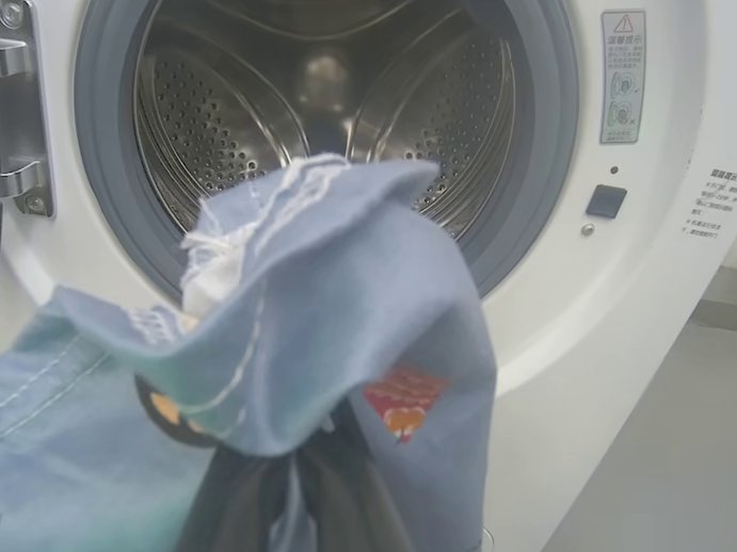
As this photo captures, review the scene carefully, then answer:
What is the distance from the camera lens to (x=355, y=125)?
2.208ft

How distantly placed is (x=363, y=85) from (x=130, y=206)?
390mm

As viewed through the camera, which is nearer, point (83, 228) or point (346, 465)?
point (346, 465)

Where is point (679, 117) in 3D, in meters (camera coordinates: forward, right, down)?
(0.340, 0.192, -0.098)

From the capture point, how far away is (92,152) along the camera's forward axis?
1.055ft

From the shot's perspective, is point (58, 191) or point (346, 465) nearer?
point (346, 465)

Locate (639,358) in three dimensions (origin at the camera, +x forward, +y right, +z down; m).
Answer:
(0.420, 0.205, 0.063)

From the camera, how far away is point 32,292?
0.35 meters

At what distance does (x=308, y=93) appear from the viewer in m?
0.65

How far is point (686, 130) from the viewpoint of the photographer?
34.0 cm

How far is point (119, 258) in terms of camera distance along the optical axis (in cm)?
36.3

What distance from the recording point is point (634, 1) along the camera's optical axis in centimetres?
31.0

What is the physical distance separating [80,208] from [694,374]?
1.15 meters

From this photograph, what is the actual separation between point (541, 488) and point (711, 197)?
0.928 ft

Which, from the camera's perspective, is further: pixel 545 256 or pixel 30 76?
pixel 545 256

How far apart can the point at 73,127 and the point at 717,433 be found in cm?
106.3

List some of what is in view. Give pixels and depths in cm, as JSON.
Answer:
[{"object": "drum", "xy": [330, 90], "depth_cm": 64.9}, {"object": "seal", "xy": [103, 112], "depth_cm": 31.1}]

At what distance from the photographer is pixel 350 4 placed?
0.56 metres
